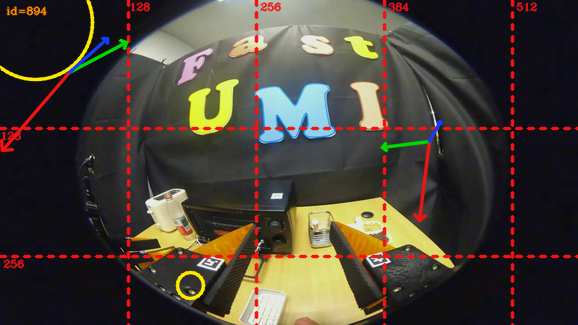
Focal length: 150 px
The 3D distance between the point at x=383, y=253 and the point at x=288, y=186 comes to 399 mm.
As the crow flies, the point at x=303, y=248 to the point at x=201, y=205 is 330 mm.
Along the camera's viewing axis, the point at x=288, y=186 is 456 mm out.
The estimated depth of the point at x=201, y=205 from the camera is 340 mm.
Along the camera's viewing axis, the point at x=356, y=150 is 619 mm out.
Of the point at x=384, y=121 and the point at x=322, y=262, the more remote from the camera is the point at x=384, y=121.
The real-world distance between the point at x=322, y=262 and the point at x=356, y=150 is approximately 538 mm.
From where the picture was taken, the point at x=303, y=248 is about 370 mm away.
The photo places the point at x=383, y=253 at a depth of 63 mm.
